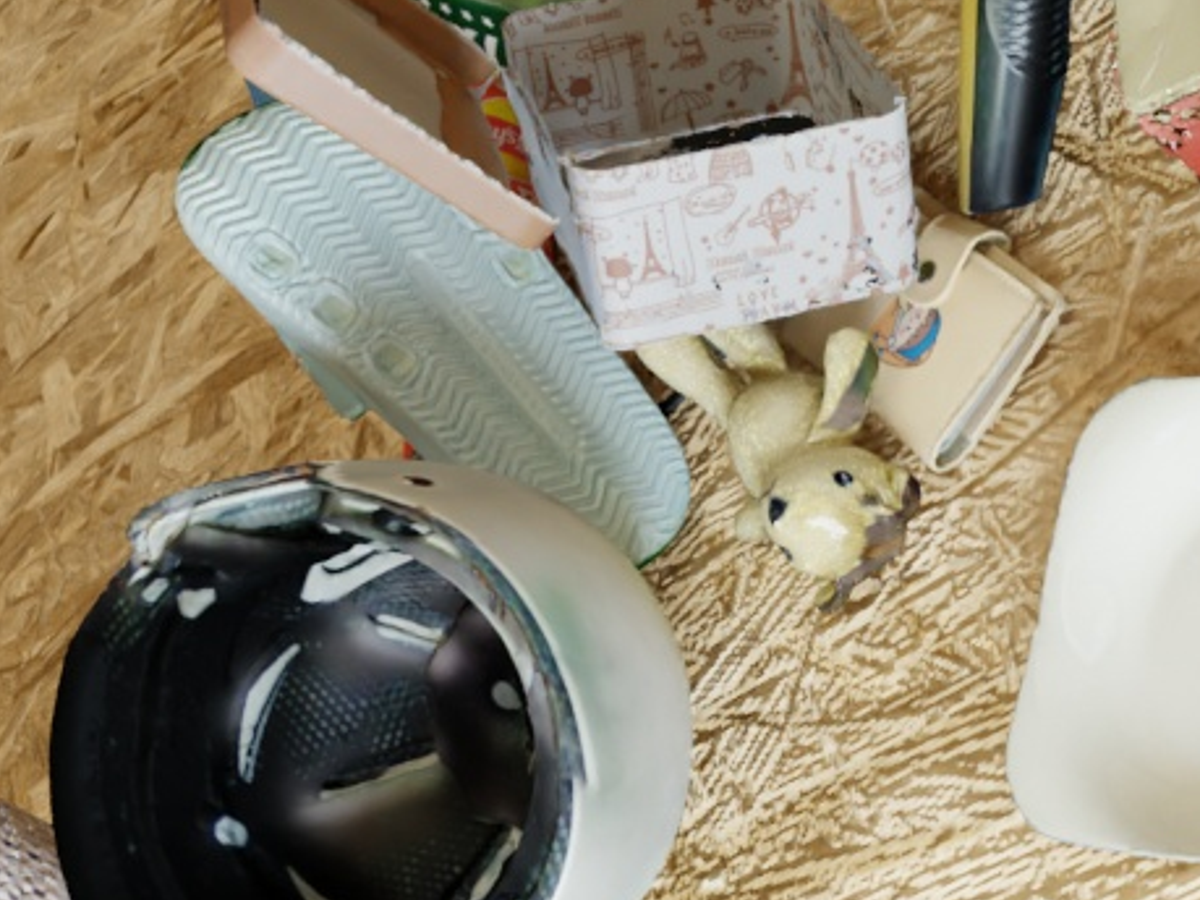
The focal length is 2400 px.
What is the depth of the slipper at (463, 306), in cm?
97.4
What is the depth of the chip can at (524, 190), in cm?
108.6
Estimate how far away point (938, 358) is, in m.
0.919
